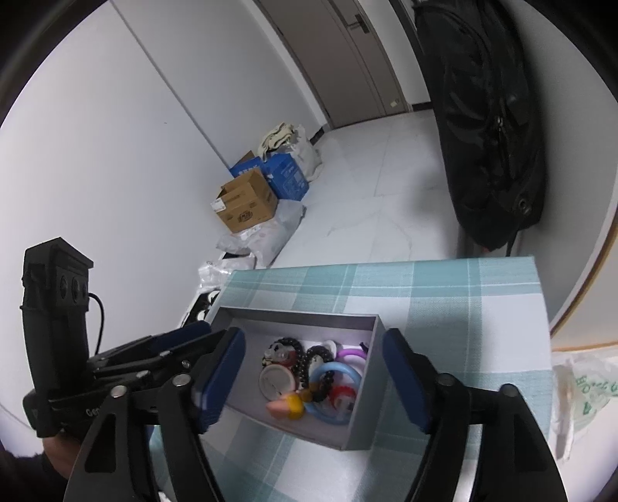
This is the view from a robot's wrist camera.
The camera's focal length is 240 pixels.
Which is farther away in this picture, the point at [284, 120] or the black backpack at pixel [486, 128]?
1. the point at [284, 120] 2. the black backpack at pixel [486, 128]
1
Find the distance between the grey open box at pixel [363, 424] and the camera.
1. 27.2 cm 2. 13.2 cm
2
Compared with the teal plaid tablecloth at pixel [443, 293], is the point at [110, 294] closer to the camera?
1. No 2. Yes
1
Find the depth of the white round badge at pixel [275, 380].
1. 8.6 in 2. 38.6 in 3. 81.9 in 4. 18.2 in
1
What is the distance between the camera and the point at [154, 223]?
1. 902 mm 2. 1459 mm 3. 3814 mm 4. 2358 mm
1
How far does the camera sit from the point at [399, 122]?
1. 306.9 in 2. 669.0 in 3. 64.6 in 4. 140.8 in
3
